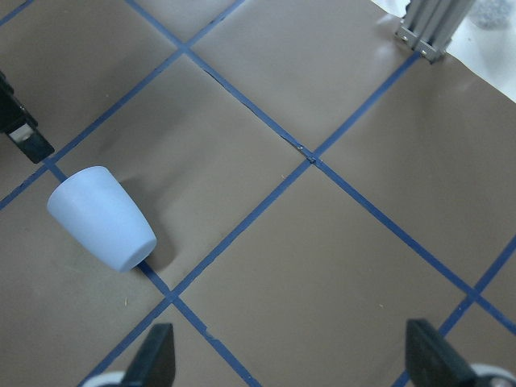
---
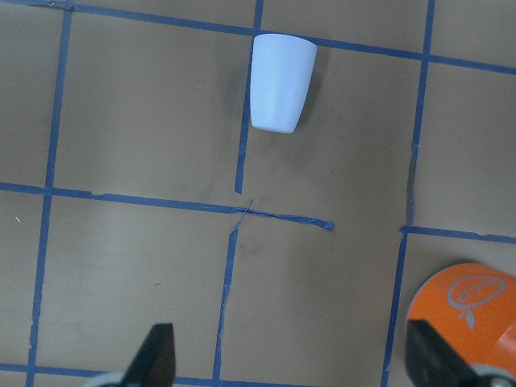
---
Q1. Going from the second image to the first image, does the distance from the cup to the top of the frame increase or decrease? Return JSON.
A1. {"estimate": "increase"}

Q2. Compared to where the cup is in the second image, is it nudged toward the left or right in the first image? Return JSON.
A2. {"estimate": "left"}

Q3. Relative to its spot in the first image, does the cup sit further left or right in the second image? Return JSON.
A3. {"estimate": "right"}

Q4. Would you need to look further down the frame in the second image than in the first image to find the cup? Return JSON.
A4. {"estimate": "no"}

